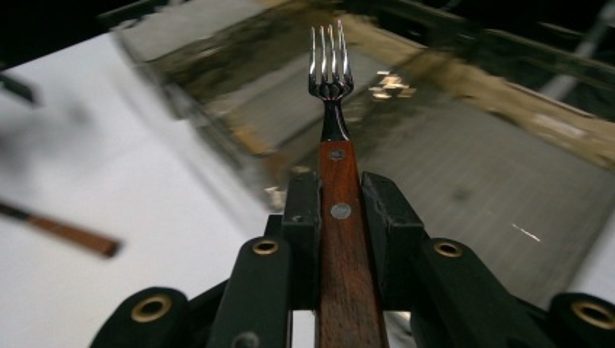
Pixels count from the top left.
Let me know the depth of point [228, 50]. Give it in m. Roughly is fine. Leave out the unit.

0.35

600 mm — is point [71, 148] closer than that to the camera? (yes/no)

Yes

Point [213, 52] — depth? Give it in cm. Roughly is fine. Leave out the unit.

34

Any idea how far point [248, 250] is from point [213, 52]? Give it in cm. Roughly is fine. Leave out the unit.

32

